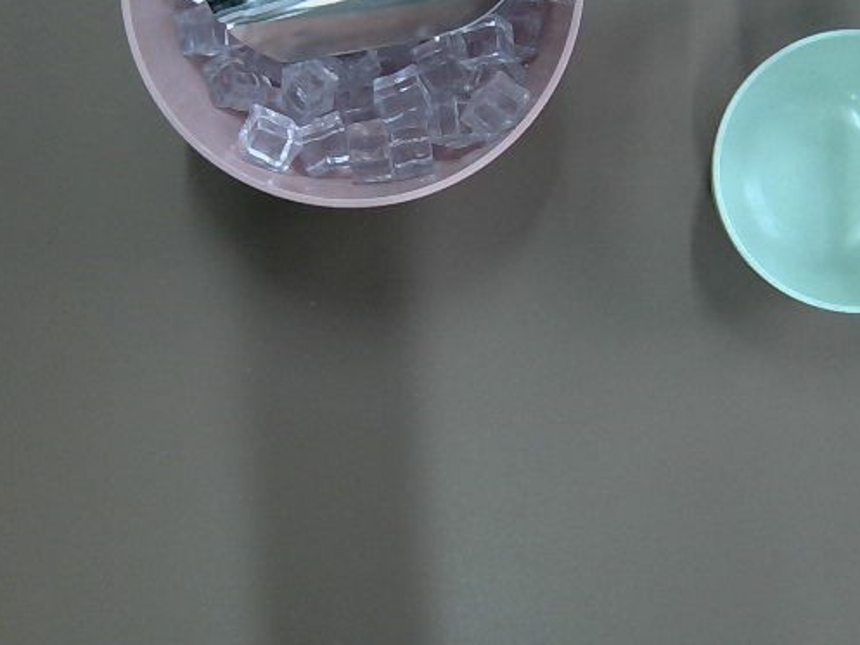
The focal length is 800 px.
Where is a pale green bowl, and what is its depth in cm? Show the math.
Location: (855, 165)
Endpoints: (856, 30), (856, 312)
Span in the image = 312 - 30 = 282 px
Real span ≈ 13.5 cm
Distance = focal length × real span / span in the image = 800 × 13.5 / 282 = 38.3 cm
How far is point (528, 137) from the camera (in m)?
0.43
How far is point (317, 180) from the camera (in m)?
0.38
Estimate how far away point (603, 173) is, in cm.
43.3
